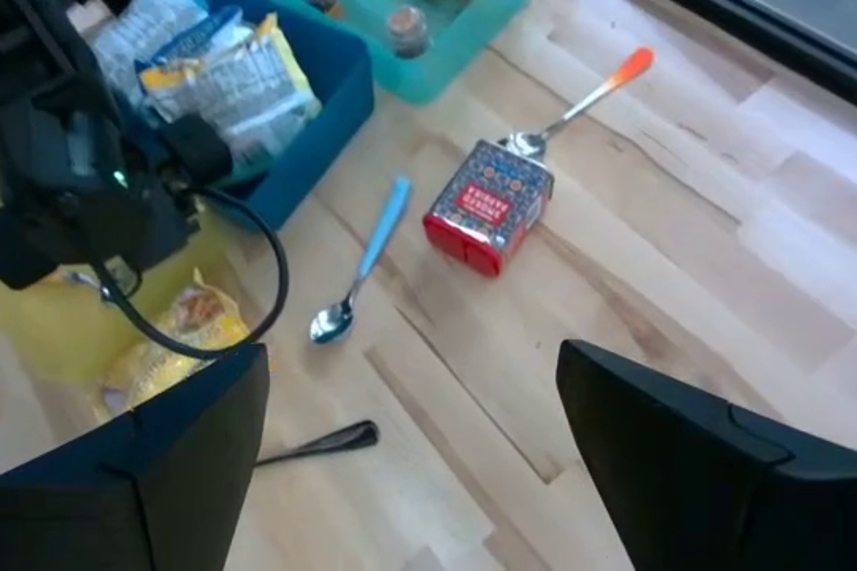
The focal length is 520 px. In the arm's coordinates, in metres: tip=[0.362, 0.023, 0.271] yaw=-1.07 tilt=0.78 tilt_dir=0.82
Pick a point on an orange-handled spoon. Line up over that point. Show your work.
Orange-handled spoon: at (527, 143)
Spot straight below the gripper: (509, 449)
Error right in the picture ≈ 0.036 m
Error up in the picture ≈ 0.237 m
Picture right, in the arm's axes = (cos(yaw), sin(yaw)) = (cos(-1.07), sin(-1.07)) = (0.480, -0.877)
Picture up, in the arm's axes = (-sin(yaw), cos(yaw)) = (0.877, 0.480)
Move = error right × picture right + error up × picture up = 0.036 × (0.480, -0.877) + 0.237 × (0.877, 0.480) = (0.225, 0.082) m
Goal = tip + move = (0.362, 0.023) + (0.225, 0.082) = (0.587, 0.105) m
Distance to move = √(0.225² + 0.082²) = 0.239 m
Already lined up (within 0.02 m)? 0.239 ≥ 0.02, so no
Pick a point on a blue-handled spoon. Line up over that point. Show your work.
Blue-handled spoon: at (334, 322)
Spot straight below the gripper: (509, 449)
Error right in the picture ≈ -0.124 m
Error up in the picture ≈ 0.095 m
Picture right, in the arm's axes = (cos(yaw), sin(yaw)) = (cos(-1.07), sin(-1.07)) = (0.480, -0.877)
Picture up, in the arm's axes = (-sin(yaw), cos(yaw)) = (0.877, 0.480)
Move = error right × picture right + error up × picture up = -0.124 × (0.480, -0.877) + 0.095 × (0.877, 0.480) = (0.024, 0.154) m
Goal = tip + move = (0.362, 0.023) + (0.024, 0.154) = (0.386, 0.177) m
Distance to move = √(0.024² + 0.154²) = 0.156 m
Already lined up (within 0.02 m)? 0.156 ≥ 0.02, so no
